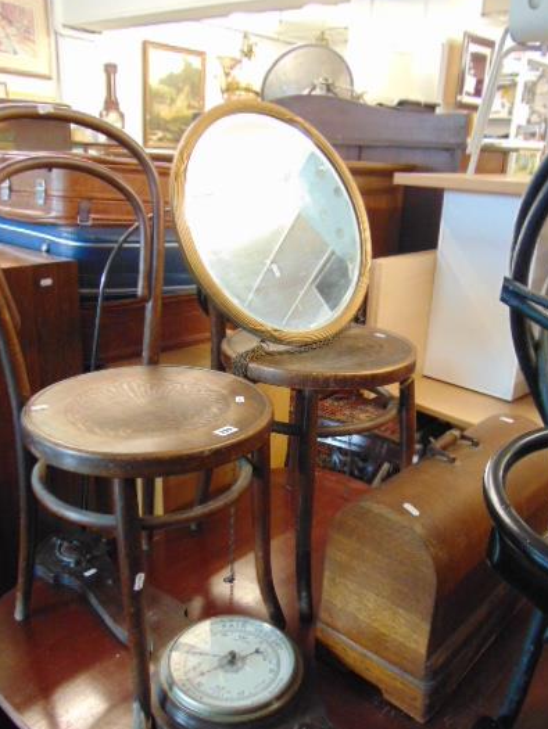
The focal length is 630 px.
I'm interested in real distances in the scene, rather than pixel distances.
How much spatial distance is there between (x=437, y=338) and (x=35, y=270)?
1274 mm

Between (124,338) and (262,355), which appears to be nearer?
(262,355)

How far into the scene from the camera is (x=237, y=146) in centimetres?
146

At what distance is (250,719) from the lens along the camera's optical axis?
1034mm

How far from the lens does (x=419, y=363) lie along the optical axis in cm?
216

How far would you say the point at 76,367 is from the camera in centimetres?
162

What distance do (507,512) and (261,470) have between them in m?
0.64

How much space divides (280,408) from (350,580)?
986 mm

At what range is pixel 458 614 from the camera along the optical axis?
45.3 inches

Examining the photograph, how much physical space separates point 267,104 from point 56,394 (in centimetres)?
84

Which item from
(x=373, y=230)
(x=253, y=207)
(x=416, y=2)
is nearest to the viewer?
(x=253, y=207)

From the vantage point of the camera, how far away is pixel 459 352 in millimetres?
2061

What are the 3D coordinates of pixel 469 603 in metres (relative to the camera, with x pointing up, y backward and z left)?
(-0.45, -1.19, -0.37)

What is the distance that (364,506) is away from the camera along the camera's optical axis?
1.07m

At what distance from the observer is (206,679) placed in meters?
1.09

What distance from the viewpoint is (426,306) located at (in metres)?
2.11

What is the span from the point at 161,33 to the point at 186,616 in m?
8.03

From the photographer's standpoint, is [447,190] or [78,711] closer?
[78,711]

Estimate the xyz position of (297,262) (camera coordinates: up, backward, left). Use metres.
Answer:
(0.24, -1.52, -0.06)

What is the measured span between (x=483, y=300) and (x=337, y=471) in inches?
28.7

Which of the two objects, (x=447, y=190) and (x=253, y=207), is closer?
(x=253, y=207)

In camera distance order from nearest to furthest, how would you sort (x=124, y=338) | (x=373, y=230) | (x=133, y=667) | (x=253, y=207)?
1. (x=133, y=667)
2. (x=253, y=207)
3. (x=124, y=338)
4. (x=373, y=230)

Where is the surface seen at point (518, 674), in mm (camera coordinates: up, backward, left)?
(-511, -1028, -402)
